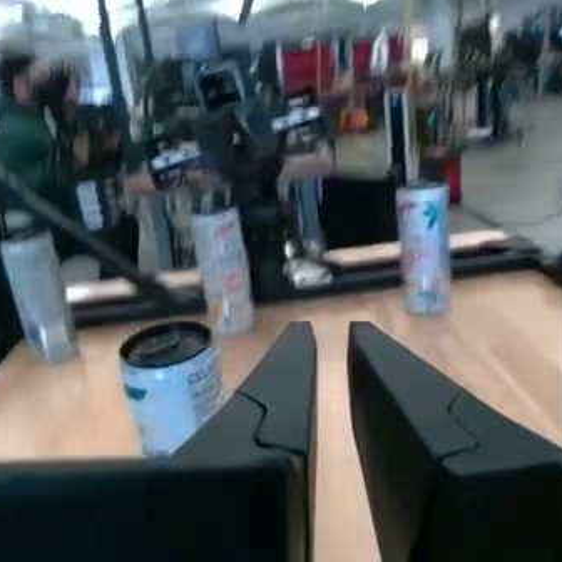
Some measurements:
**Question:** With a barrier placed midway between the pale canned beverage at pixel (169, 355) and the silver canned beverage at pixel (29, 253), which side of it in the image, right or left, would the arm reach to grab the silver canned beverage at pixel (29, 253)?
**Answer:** left

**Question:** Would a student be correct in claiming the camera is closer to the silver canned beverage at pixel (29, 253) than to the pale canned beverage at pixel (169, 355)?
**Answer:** no

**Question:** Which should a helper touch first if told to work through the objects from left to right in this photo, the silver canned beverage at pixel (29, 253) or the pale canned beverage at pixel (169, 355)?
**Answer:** the silver canned beverage

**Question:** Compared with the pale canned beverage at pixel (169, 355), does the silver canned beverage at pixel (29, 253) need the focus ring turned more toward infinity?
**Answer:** yes

